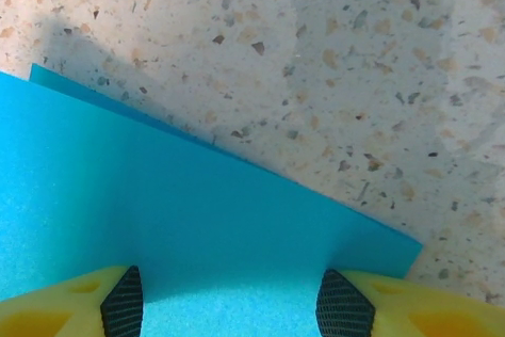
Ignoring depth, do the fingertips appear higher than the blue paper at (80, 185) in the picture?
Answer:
Nope.
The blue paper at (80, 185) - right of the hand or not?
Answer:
Nope.
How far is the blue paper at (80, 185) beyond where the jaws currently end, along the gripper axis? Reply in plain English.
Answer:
Along the tool axis, the blue paper at (80, 185) sits beyond the tool tip by 16 mm.
